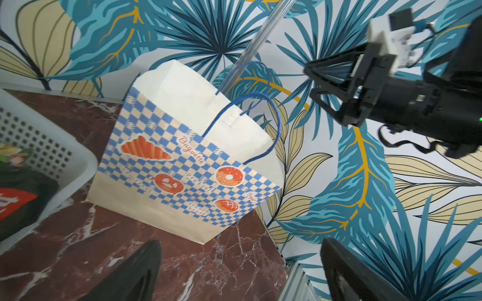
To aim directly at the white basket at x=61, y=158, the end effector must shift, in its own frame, down.
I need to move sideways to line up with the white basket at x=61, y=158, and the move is 31 cm to the left.
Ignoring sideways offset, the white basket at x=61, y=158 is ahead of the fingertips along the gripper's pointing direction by 19 cm.
